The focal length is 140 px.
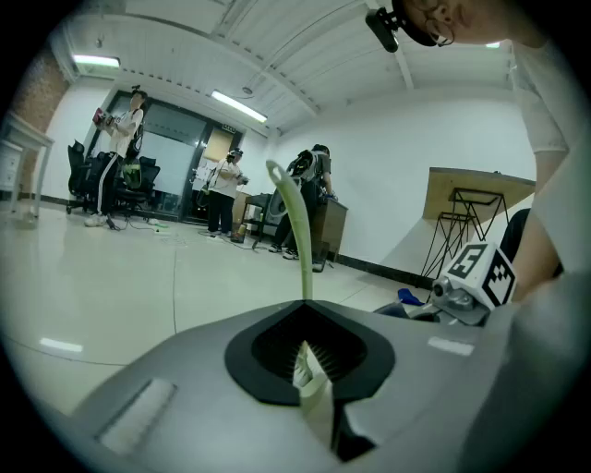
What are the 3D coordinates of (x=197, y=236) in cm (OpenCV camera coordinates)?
(-130.3, 4.3, 154.5)

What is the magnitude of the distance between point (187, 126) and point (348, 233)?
13.442 ft

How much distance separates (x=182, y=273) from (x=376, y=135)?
250.4 centimetres

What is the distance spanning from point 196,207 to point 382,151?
3726mm

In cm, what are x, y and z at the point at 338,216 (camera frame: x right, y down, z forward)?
(47.7, -20.7, 165.5)

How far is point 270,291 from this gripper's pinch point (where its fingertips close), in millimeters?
618

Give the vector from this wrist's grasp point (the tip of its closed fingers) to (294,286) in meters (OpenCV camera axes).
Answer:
(-0.038, 0.259, 0.672)

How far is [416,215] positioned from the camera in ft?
3.94

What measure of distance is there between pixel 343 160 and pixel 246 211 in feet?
7.46

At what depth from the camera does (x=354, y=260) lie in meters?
1.63

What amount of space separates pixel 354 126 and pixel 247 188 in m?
2.67

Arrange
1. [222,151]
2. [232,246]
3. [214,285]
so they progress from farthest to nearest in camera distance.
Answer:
[222,151], [232,246], [214,285]

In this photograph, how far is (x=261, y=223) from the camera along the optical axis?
2.29 metres

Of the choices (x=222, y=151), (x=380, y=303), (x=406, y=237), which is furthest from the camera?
(x=222, y=151)

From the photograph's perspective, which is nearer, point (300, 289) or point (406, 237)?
point (300, 289)

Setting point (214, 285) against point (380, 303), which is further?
point (380, 303)

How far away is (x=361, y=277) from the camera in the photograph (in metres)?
1.23

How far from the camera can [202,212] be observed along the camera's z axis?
2893 mm

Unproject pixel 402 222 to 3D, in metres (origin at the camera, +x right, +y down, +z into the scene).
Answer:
(1.113, -0.123, 1.306)

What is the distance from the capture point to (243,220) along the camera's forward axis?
2786 mm

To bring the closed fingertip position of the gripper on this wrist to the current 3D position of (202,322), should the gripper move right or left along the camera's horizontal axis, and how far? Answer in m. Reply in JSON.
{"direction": "left", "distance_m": 0.298}

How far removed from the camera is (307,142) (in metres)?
2.50

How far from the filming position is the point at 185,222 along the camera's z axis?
2.62 metres

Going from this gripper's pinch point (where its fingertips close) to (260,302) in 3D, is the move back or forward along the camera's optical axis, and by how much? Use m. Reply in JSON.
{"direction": "forward", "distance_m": 0.429}

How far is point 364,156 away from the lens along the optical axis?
1.68 meters

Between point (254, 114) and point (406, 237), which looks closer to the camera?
point (406, 237)

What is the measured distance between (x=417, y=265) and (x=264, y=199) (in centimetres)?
235.0
